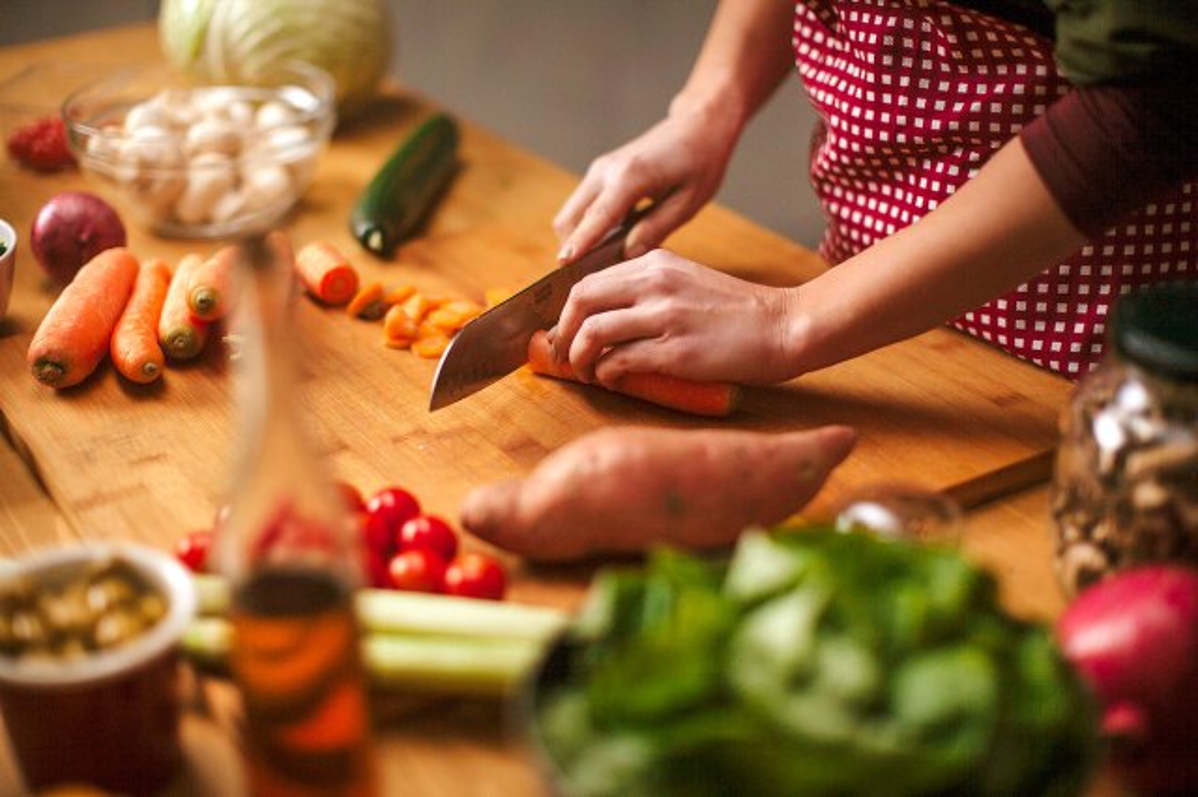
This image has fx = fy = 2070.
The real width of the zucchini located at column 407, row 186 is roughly 0.05 m.
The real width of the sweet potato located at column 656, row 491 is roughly 0.06 m.
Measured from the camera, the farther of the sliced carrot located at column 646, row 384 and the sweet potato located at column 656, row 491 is the sliced carrot.
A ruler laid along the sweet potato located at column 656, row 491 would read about 0.20 m.
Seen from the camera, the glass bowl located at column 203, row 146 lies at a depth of 1.42 m.
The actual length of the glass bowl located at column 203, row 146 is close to 0.18 m.
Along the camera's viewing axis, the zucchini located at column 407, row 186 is 1.51 m out.
